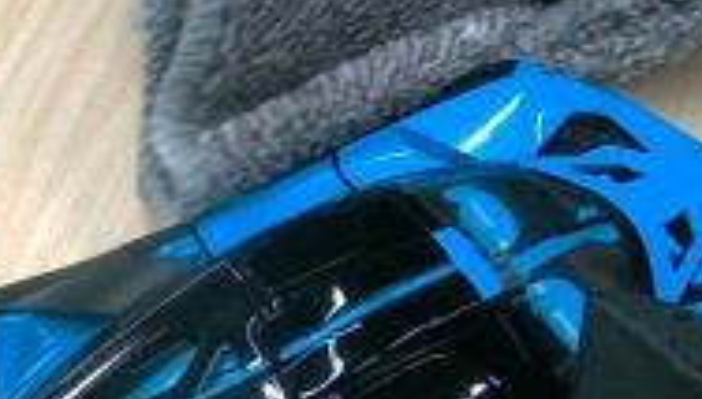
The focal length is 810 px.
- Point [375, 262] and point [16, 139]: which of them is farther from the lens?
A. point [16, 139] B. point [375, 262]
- A.
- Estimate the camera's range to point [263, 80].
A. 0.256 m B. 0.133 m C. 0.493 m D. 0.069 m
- B.
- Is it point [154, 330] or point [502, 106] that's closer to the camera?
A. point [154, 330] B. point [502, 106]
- A.
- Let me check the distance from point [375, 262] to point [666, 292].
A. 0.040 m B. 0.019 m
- A.
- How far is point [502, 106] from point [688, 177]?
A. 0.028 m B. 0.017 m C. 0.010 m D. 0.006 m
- A.
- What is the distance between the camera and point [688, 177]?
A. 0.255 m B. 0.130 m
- B.
